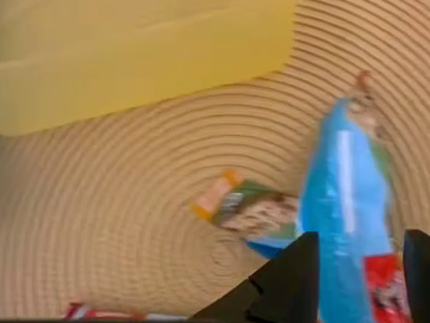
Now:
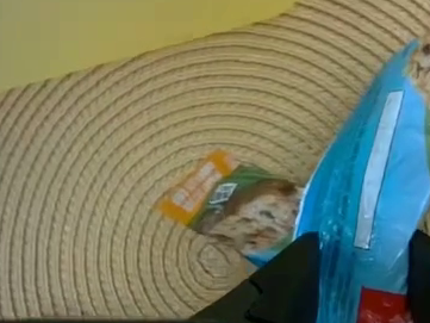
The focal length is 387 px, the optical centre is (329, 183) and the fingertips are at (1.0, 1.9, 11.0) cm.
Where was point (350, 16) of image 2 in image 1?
[323, 73]
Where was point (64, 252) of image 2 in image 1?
[101, 251]
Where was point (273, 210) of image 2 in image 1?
[268, 211]
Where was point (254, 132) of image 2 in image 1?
[252, 156]
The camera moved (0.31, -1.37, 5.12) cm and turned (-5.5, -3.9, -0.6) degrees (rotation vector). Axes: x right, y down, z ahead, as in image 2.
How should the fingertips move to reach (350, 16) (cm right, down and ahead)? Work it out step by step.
In image 1: (323, 73)
Lens distortion: small, but there's too little parallax to triangulate reliably
Estimated depth ≈ 14.5 cm
Right of the camera = (x - centre x) · depth / focal length = (350 - 329) · 14.5 / 387 = 0.8 cm
Down from the camera = (y - centre y) · depth / focal length = (16 - 183) · 14.5 / 387 = -6.3 cm
From the fingertips = (right, down, depth) - fingertips = (0.8, -6.3, 14.5) - (1.0, 1.9, 11.0) = (-0.2, -8.2, 3.5) cm
If I closed now, would that point be between the fingertips? no
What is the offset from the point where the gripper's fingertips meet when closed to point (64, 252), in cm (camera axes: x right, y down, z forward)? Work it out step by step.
In image 1: (101, 251)
Lens distortion: small
With the camera's turn undone = (101, 251) rotated by (5.5, 3.9, 0.6) degrees = (137, 209)
Parallax in x = 137 - 64 = 73 px
Pixels from centre = 137 - 329 = -192 px
Depth = (focal length · move right - pixels from centre · move ahead) / parallax = (387 · 0.31 - (-192) · 5.12) / 73 = (119.97 - (-983.04)) / 73 = 1103.01 / 73 = 15.1 cm
Right of the camera ≈ -10.5 cm
Down from the camera ≈ 2.7 cm
From the fingertips = (right, down, depth) - fingertips = (-10.5, 2.7, 15.1) - (1.0, 1.9, 11.0) = (-11.5, 0.8, 4.1) cm
If I closed now, would that point be between the fingertips? no
